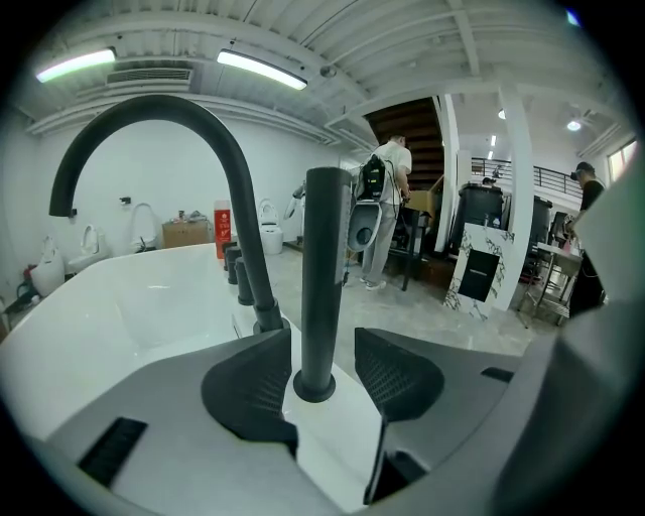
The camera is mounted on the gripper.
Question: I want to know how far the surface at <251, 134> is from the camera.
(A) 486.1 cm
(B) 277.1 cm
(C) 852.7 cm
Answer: B

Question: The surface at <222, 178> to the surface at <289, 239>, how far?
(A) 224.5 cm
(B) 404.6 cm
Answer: A

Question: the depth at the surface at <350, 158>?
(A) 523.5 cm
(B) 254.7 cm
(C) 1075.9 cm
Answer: A

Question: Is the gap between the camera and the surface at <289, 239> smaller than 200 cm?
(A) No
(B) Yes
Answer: A

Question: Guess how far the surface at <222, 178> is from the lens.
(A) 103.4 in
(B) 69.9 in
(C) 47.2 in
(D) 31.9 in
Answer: A

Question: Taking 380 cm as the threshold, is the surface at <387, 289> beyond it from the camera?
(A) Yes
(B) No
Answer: B

